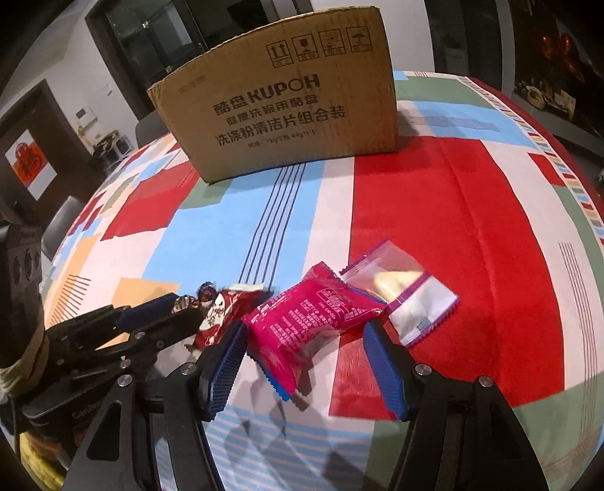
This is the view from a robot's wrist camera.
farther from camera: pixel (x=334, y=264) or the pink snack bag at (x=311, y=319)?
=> pixel (x=334, y=264)
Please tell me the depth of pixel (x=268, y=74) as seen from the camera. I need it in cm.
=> 14.9 cm
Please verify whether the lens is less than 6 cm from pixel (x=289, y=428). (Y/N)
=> N
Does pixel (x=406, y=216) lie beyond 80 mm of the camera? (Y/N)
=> Y
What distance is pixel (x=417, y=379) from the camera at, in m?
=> 0.068 m
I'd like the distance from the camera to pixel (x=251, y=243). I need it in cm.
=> 18.8 cm
